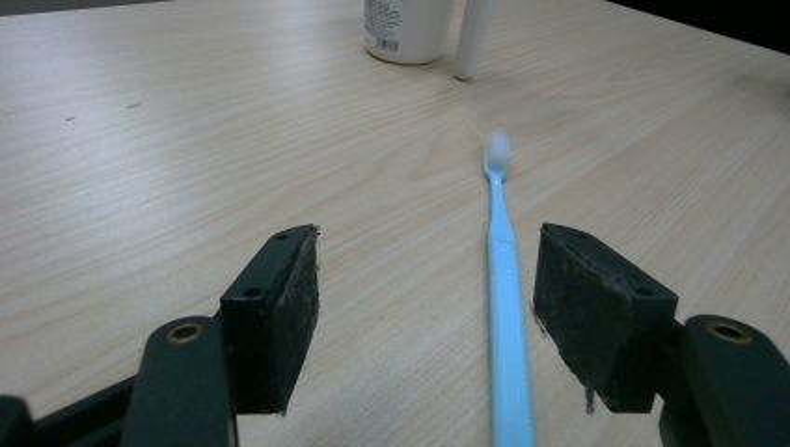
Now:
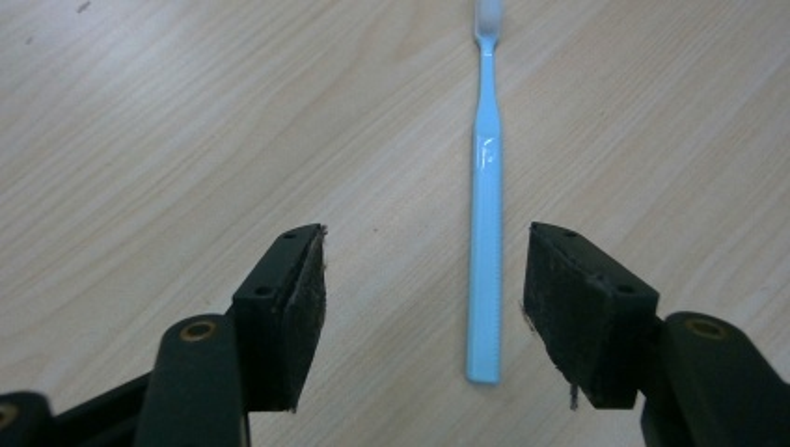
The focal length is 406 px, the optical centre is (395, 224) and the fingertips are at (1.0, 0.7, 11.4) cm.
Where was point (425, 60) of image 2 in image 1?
[439, 182]
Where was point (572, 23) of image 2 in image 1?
[569, 176]
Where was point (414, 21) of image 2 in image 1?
[430, 154]
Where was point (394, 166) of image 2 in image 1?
[405, 260]
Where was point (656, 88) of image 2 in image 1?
[652, 230]
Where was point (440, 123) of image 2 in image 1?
[454, 230]
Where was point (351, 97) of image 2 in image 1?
[367, 199]
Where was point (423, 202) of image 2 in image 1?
[437, 296]
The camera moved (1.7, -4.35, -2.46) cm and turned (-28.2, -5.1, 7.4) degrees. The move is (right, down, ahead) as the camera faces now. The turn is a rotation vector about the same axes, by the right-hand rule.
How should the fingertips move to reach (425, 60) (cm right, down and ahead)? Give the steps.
Match in image 1: (439, 182)
Lens distortion: small
With the camera's turn undone = (439, 182) rotated by (28.2, 5.1, -7.4) degrees = (468, -63)
Parallax in y = -63 - 60 = -123 px
Pixels from centre = -63 - 224 = -287 px
Depth = (focal length × move down - pixels from centre × move ahead) / parallax = (406 × (-4.35) - (-287) × (-2.46)) / (-123) = (-1766.1 - 706.02) / (-123) = -2472.12 / (-123) = 20.1 cm
Right of the camera = (x - centre x) × depth / focal length = (425 - 395) × 20.1 / 406 = 1.5 cm
Down from the camera = (y - centre y) × depth / focal length = (60 - 224) × 20.1 / 406 = -8.1 cm
Offset = (right, down, depth) - fingertips = (1.5, -8.1, 20.1) - (1.0, 0.7, 11.4) = (0.5, -8.8, 8.7) cm
Between the fingers? no
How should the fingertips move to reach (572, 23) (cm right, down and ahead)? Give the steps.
Match in image 1: (569, 176)
Lens distortion: small
With the camera's turn undone = (569, 176) rotated by (28.2, 5.1, -7.4) degrees = (637, -103)
Parallax in y = -103 - 23 = -126 px
Pixels from centre = -103 - 224 = -327 px
Depth = (focal length × move down - pixels from centre × move ahead) / parallax = (406 × (-4.35) - (-327) × (-2.46)) / (-126) = (-1766.1 - 804.42) / (-126) = -2570.52 / (-126) = 20.4 cm
Right of the camera = (x - centre x) × depth / focal length = (572 - 395) × 20.4 / 406 = 8.9 cm
Down from the camera = (y - centre y) × depth / focal length = (23 - 224) × 20.4 / 406 = -10.1 cm
Offset = (right, down, depth) - fingertips = (8.9, -10.1, 20.4) - (1.0, 0.7, 11.4) = (7.9, -10.8, 9.0) cm
Between the fingers? no
